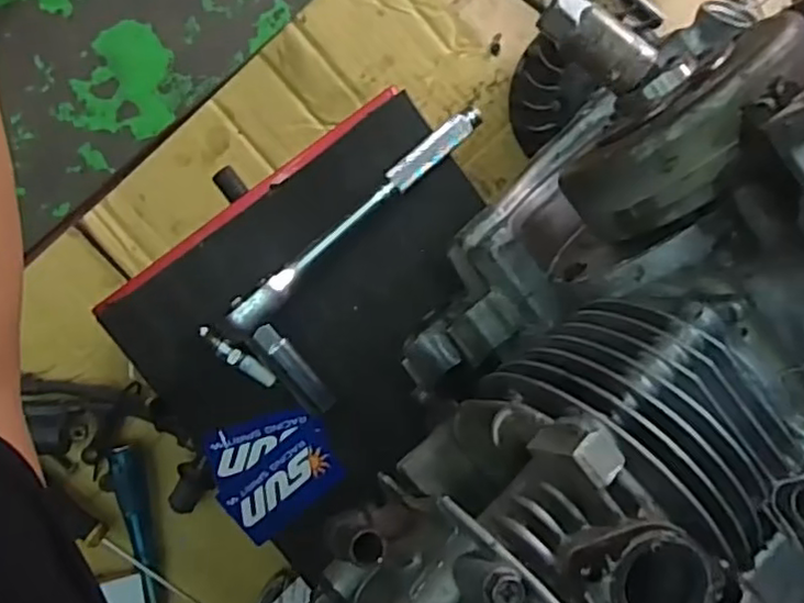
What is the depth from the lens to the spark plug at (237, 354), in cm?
41.2
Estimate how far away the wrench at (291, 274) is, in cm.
40.3
